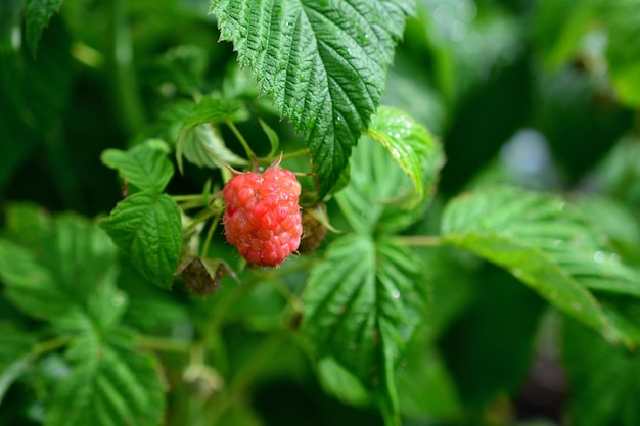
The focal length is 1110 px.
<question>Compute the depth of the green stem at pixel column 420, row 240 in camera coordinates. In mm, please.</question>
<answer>About 299 millimetres.</answer>
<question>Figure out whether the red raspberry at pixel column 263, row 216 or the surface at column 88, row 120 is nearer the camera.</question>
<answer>The red raspberry at pixel column 263, row 216.</answer>
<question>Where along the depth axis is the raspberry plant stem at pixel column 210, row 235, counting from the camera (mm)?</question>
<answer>About 240 millimetres.</answer>
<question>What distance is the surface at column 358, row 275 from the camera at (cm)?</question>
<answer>About 27.7 centimetres.</answer>
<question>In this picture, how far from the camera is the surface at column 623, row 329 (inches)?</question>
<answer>About 11.6 inches.</answer>
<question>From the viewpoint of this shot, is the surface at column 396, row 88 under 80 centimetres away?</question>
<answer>Yes.</answer>
